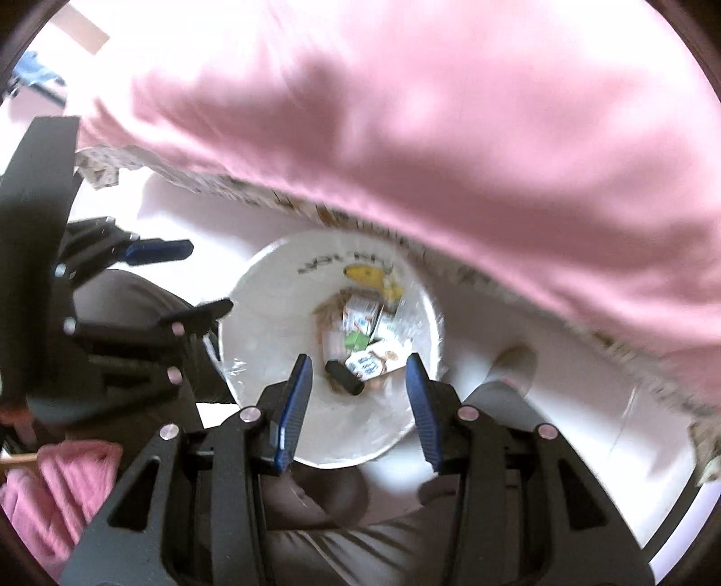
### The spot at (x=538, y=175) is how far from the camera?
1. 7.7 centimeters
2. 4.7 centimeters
1

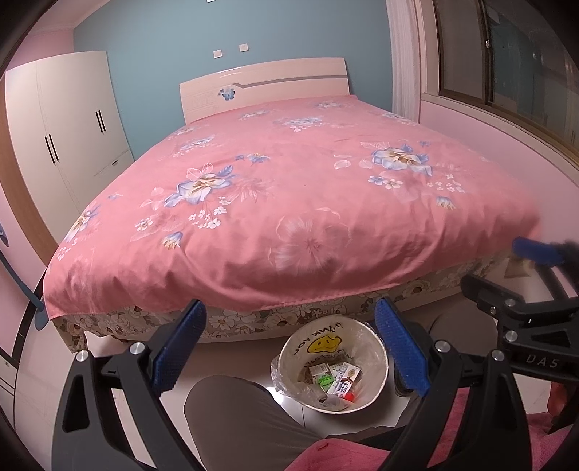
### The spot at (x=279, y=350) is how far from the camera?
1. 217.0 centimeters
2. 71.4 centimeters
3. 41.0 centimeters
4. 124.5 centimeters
2

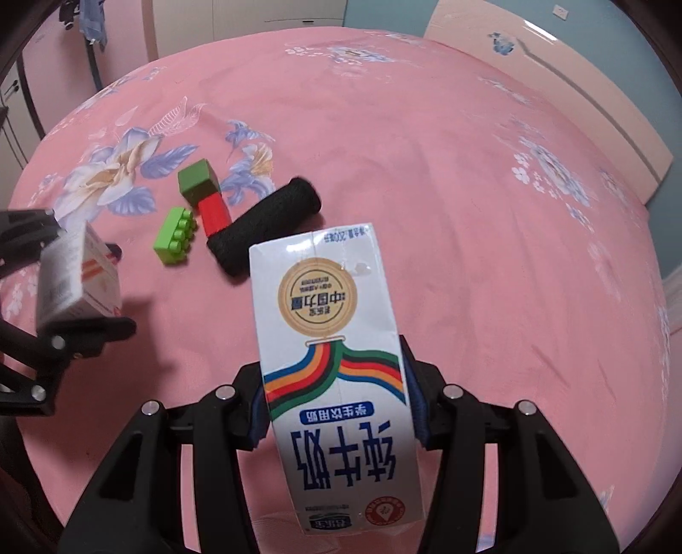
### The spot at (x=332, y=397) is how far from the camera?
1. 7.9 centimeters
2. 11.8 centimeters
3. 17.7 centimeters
1

